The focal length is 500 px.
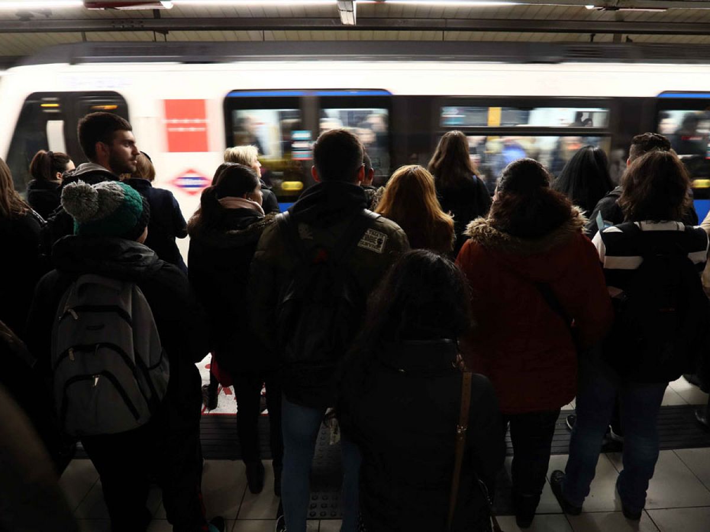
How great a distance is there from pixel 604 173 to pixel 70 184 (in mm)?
2831

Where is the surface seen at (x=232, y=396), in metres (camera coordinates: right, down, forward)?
(-0.90, 0.98, 3.86)

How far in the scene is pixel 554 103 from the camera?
4.99 metres

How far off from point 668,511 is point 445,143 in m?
2.44

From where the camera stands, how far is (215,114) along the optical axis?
16.7ft

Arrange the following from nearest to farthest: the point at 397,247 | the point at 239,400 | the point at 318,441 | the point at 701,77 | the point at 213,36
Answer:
1. the point at 397,247
2. the point at 239,400
3. the point at 318,441
4. the point at 701,77
5. the point at 213,36

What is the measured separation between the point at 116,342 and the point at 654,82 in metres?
5.43

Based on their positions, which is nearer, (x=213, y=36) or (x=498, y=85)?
(x=498, y=85)

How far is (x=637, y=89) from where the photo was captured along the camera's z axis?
4.94m

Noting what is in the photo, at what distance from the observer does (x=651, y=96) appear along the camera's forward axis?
495 centimetres

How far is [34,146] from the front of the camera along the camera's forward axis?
5.23 m

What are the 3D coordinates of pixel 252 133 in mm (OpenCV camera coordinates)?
(-1004, -1320, 5141)

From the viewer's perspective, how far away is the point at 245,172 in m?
2.38

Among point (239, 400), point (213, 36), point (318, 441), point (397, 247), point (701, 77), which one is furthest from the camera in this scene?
point (213, 36)

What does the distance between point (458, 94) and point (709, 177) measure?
9.65ft

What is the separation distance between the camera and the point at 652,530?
7.84 ft

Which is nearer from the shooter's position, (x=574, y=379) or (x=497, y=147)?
(x=574, y=379)

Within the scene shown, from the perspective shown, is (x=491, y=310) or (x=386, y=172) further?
(x=386, y=172)

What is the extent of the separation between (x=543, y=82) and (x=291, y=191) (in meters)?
2.79

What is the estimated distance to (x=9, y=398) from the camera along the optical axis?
100 centimetres

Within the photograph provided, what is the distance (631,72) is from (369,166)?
3.72 m

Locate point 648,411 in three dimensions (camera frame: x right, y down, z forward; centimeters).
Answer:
(136, 67, 223)

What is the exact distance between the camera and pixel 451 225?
264 cm
